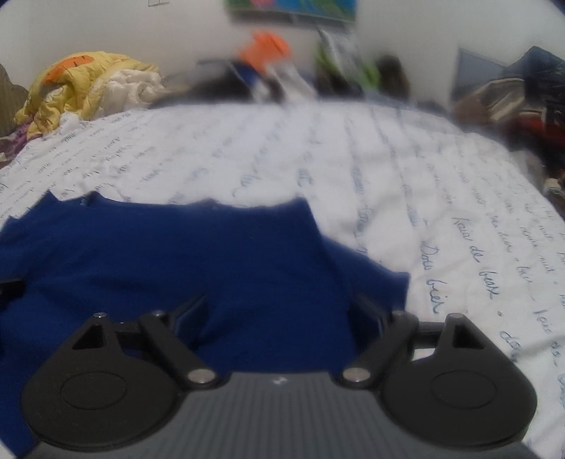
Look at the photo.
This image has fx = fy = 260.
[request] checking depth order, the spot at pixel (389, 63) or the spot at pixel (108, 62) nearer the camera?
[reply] The nearer to the camera, of the spot at pixel (389, 63) and the spot at pixel (108, 62), is the spot at pixel (108, 62).
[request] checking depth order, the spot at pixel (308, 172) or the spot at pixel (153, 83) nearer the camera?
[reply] The nearer to the camera, of the spot at pixel (308, 172) and the spot at pixel (153, 83), is the spot at pixel (308, 172).
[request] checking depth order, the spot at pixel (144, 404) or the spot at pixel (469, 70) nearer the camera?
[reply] The nearer to the camera, of the spot at pixel (144, 404) and the spot at pixel (469, 70), is the spot at pixel (144, 404).
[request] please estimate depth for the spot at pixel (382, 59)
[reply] The z-distance from the camera to the spot at pixel (382, 59) is 207.5 cm.
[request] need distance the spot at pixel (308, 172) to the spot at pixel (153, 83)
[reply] Measured point to point, the spot at pixel (308, 172) and the spot at pixel (153, 83) are 75.0 cm apart.
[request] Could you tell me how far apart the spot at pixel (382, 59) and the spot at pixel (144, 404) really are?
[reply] A string stretched from the spot at pixel (382, 59) to the spot at pixel (144, 404) would measure 293.6 cm.
